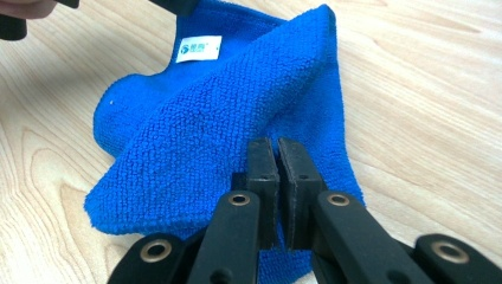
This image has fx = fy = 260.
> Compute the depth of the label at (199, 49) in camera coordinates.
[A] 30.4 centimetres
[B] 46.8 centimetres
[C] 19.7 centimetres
C
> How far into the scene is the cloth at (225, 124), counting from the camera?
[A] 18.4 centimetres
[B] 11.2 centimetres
B
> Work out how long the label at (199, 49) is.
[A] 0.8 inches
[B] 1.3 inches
B
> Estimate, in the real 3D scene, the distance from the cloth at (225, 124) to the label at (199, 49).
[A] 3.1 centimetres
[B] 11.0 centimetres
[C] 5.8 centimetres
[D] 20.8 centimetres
B
